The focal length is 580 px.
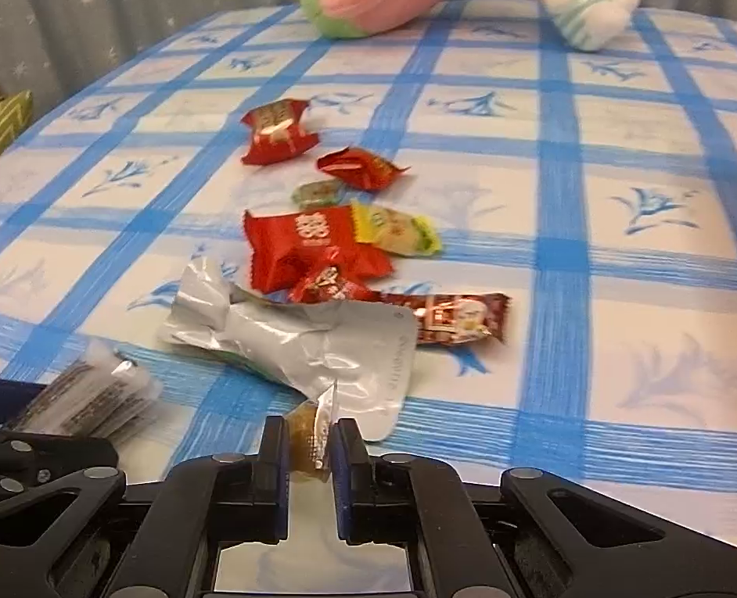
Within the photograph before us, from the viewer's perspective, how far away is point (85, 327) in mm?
268

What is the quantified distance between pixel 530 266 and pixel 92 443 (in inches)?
8.06

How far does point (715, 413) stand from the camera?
0.197m

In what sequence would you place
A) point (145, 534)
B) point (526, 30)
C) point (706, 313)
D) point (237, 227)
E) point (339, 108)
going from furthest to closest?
point (526, 30)
point (339, 108)
point (237, 227)
point (706, 313)
point (145, 534)

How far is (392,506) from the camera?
91mm

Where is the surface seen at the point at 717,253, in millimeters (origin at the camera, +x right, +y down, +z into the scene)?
(182, -23, 266)

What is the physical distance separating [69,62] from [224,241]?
0.935m

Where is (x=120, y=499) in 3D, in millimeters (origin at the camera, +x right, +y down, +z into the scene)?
(-38, 31, 81)

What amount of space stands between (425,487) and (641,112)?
39.4 centimetres

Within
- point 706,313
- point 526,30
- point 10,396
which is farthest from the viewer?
point 526,30

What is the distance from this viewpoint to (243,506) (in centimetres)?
8.7

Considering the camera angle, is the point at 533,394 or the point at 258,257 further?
the point at 258,257

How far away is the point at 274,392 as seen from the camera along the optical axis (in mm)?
229

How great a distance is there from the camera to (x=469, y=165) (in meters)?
0.348

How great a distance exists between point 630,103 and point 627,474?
317 mm

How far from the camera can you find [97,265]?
308 millimetres

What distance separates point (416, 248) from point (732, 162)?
235mm

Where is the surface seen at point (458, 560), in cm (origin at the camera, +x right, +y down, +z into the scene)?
(1.2, 3.2, 6.7)

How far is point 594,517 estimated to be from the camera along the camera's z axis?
0.078m

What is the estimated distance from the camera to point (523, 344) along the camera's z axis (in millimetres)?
236

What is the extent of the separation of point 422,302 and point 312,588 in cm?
11.9

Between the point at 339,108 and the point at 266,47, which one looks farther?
the point at 266,47

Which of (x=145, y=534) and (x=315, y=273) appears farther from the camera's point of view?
(x=315, y=273)
